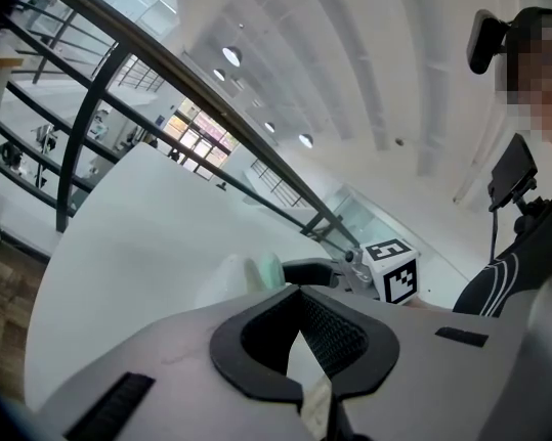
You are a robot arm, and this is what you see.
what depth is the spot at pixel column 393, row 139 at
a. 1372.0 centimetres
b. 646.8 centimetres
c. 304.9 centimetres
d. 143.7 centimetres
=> c
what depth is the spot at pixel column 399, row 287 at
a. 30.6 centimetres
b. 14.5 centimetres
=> b
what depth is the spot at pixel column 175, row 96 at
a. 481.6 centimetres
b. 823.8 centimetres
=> a
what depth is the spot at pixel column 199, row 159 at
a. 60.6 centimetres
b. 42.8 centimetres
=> a
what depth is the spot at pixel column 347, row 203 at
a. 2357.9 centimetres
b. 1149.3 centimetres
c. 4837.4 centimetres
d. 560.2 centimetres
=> d
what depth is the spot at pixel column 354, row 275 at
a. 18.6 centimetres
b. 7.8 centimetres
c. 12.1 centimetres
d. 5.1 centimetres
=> a
